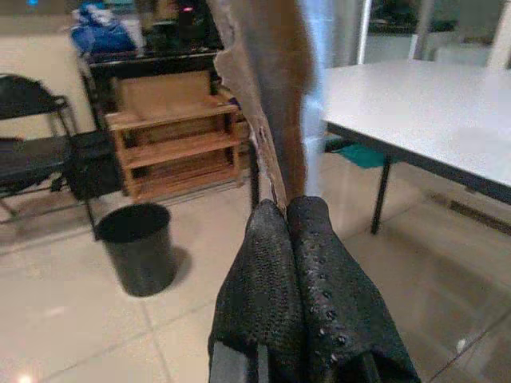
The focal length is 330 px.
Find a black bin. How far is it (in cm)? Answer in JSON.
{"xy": [137, 246], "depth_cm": 92.6}
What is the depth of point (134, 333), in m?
0.928
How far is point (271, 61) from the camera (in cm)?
8.7
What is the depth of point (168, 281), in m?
1.074
